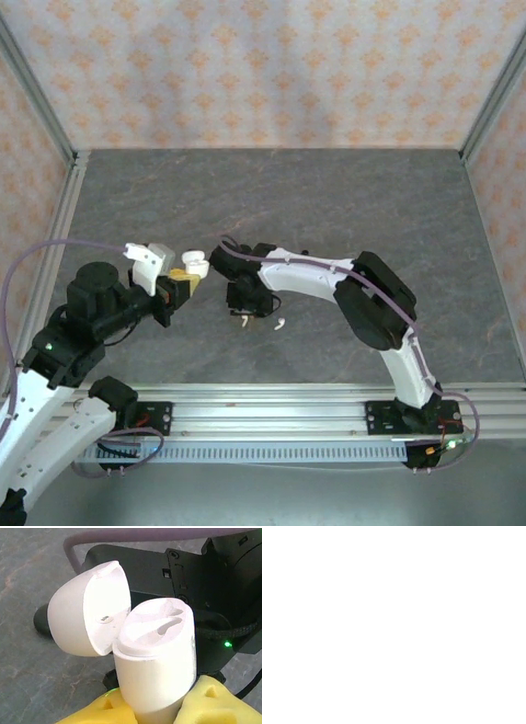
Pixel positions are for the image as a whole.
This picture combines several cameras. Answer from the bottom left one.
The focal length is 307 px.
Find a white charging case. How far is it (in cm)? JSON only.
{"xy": [157, 652], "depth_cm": 7.2}
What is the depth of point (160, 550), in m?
0.549
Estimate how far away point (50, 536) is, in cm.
51.2
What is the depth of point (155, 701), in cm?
7.6
